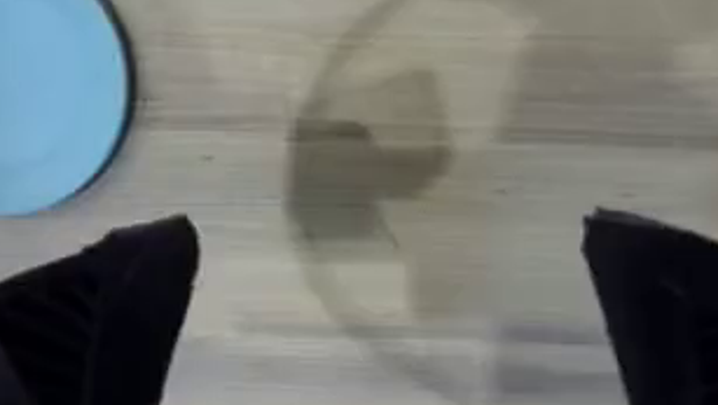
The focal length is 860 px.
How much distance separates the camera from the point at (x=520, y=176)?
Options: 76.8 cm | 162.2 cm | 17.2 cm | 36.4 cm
36.4 cm
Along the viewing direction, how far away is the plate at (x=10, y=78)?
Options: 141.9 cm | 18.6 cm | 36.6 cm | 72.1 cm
36.6 cm
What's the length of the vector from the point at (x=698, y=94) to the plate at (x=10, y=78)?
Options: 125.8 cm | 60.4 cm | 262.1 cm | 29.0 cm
29.0 cm
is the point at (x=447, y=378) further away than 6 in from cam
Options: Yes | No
Yes
